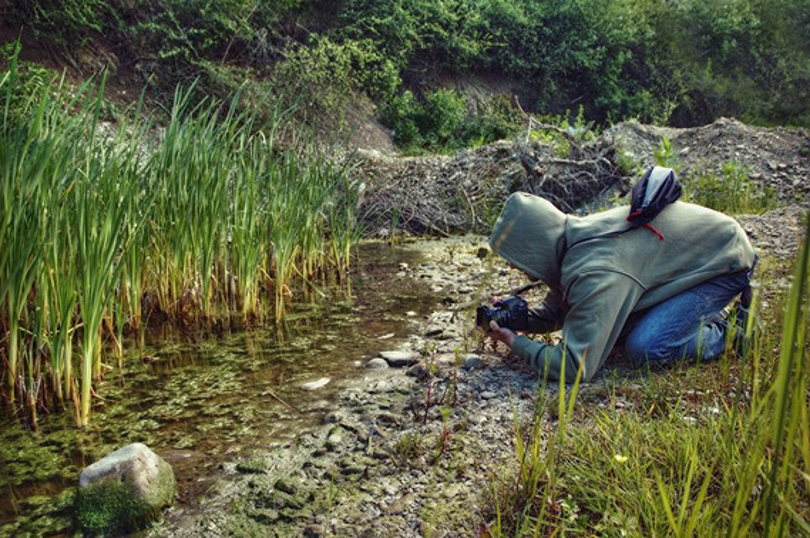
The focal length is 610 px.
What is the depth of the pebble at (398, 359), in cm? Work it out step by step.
Edge pixels: (378, 356), (419, 356)
Actual size ≈ 25.7 cm
Apparent size = 419 - 378 = 41 px
Distance = focal length × actual size / apparent size = 610 × 25.7 / 41 = 382.4 cm
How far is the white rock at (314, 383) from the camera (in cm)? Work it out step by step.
Edge pixels: (301, 388), (331, 379)
Actual size ≈ 17.7 cm
Apparent size = √((331 - 301)² + (388 - 379)²) = 31 px
Distance = focal length × actual size / apparent size = 610 × 17.7 / 31 = 348.3 cm
